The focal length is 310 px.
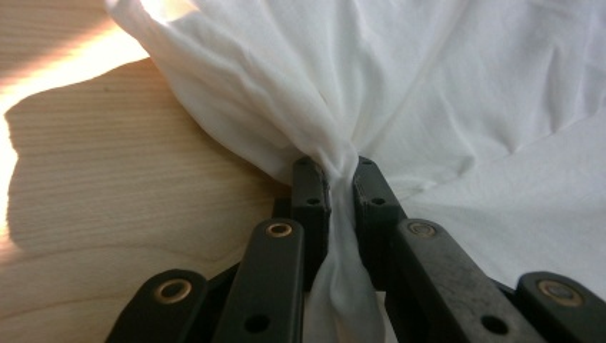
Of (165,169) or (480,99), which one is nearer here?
(165,169)

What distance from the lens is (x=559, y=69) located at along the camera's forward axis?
0.192m

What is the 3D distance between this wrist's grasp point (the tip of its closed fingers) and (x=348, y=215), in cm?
2.5

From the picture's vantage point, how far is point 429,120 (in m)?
0.143

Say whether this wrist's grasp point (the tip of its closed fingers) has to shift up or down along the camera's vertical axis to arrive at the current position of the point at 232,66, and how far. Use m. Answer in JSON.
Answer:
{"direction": "up", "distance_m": 0.040}

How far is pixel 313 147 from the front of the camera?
9.8 cm

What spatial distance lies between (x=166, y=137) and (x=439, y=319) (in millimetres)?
99

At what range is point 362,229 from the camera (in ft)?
0.266

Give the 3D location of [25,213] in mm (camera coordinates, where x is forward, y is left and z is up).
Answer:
(87, 79, -12)

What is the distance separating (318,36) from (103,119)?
87 mm

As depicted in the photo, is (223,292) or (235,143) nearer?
(223,292)

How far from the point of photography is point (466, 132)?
0.509 feet

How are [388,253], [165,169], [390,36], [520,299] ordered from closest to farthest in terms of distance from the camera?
1. [520,299]
2. [388,253]
3. [165,169]
4. [390,36]

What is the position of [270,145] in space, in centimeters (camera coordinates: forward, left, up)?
(9.9, 1.0, 0.9)

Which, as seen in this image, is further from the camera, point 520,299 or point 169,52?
point 169,52

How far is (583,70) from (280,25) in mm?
201

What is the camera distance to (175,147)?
0.109 m

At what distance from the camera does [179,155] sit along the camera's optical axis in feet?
0.355

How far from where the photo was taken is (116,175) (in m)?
0.099

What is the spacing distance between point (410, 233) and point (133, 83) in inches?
4.32

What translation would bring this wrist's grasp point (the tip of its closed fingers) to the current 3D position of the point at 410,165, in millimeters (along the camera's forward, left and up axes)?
(14, -35, 10)

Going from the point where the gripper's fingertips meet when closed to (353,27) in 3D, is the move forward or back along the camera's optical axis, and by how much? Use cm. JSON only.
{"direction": "forward", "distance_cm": 2.5}

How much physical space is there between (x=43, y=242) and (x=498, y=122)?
7.80 inches

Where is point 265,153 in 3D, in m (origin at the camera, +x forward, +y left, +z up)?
(0.099, 0.012, 0.006)

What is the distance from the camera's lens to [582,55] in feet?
0.661

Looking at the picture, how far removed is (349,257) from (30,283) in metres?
0.084

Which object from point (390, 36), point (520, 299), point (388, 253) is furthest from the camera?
point (390, 36)
